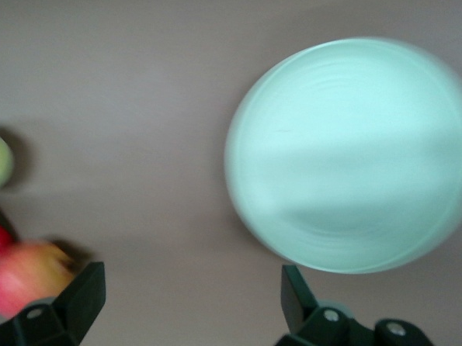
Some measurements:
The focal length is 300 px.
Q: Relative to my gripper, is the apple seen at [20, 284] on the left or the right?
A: left
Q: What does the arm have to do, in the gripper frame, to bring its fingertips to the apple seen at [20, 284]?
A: left by 188 mm / down by 83 mm / forward by 134 mm
